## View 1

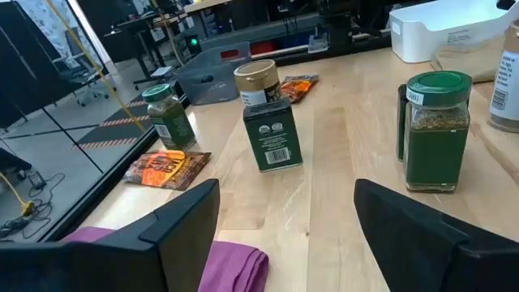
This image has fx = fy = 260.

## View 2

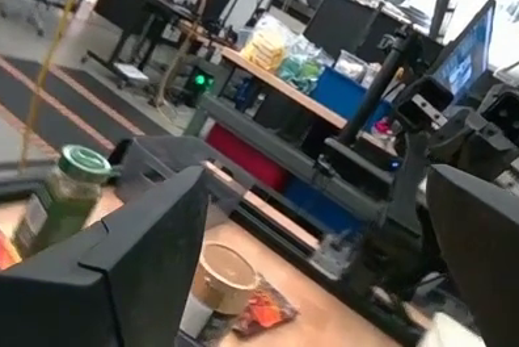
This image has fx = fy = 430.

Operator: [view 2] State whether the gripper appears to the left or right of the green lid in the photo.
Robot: Right.
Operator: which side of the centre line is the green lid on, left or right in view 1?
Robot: Right.
